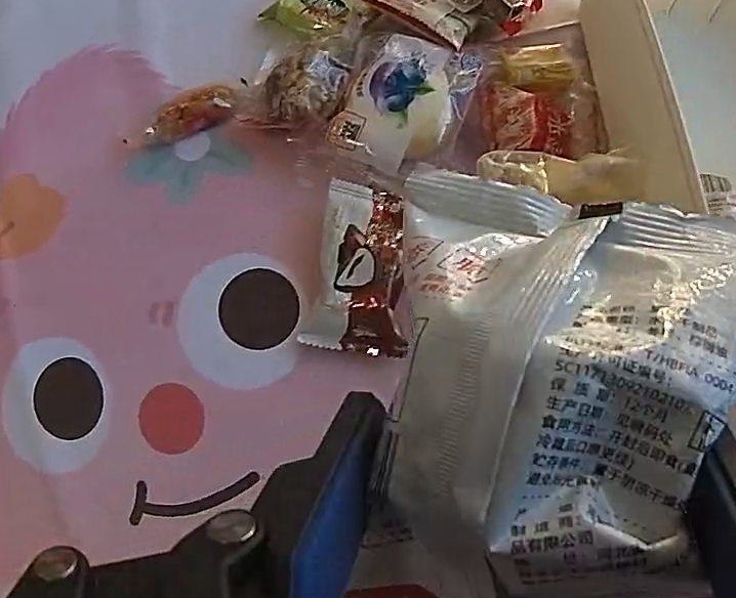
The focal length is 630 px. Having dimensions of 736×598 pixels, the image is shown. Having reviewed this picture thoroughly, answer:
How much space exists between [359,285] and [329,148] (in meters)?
0.077

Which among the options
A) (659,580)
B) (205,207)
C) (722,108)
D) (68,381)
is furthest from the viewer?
(722,108)

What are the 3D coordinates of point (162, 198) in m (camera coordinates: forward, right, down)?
(0.332, -0.115, -0.052)

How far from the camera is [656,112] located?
277mm

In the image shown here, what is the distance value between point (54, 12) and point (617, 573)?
45.6 centimetres

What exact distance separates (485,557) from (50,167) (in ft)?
1.118

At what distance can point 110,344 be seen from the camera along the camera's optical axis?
1.005ft

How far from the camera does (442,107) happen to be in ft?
1.036

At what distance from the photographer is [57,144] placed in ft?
1.117

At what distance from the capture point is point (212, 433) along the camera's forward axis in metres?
0.295

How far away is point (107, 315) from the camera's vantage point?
0.311 m

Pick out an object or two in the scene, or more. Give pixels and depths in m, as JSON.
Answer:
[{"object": "pink tablecloth", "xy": [43, 271], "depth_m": 0.317}, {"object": "silver snack bag", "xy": [586, 374], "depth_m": 0.086}, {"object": "brown packet", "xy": [366, 287], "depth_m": 0.296}]

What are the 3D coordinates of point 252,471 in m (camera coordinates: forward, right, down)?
(0.290, -0.057, 0.081)

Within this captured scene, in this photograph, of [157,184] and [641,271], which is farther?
[157,184]

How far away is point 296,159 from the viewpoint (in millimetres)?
343

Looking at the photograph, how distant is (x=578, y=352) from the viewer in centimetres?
8.7

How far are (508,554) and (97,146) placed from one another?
0.335 m
